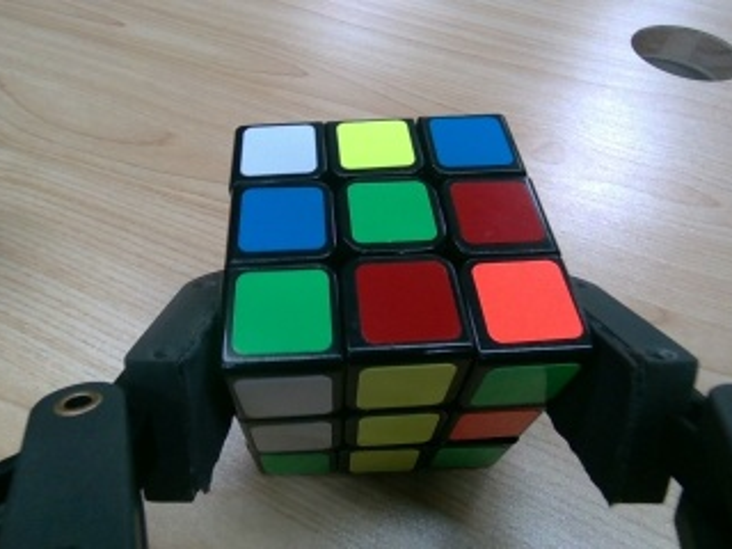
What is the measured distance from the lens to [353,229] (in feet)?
0.253

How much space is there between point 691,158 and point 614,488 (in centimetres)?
16.4

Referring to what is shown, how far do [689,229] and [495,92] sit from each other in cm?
9.2

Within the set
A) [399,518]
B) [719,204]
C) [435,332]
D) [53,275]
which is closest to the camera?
[435,332]

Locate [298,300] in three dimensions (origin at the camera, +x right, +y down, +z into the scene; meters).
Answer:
(-0.009, 0.004, 0.070)

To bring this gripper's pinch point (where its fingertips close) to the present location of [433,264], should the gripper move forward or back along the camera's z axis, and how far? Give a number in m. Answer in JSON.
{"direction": "back", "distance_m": 0.039}

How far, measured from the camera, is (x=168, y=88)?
0.202 metres

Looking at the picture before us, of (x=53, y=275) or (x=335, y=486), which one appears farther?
(x=53, y=275)

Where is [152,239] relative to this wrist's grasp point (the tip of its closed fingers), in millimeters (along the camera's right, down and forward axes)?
(-71, -18, 41)

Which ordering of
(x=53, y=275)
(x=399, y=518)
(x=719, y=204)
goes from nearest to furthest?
(x=399, y=518) → (x=53, y=275) → (x=719, y=204)

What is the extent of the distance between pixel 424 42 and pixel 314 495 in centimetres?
20.3

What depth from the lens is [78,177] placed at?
0.168 meters

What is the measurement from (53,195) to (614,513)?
18.6 centimetres

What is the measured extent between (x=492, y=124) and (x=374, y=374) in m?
0.053

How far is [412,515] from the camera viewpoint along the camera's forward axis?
0.361 feet

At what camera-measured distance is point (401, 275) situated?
0.073m

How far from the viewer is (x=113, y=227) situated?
0.155m

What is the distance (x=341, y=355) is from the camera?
6.5 cm

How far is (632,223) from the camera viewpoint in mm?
169

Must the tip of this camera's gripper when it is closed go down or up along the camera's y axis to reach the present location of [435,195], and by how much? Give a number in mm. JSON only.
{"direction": "up", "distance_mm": 19}

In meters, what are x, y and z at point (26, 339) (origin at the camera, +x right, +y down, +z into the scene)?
(-0.092, 0.018, 0.130)

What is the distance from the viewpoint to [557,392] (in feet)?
0.249

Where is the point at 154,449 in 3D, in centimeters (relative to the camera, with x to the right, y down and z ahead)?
(-2.9, 2.4, 6.8)

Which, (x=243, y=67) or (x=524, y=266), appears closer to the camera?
(x=524, y=266)

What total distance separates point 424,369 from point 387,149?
41mm

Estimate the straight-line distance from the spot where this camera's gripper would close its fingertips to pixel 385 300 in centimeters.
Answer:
4.3

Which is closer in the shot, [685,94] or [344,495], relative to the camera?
[344,495]
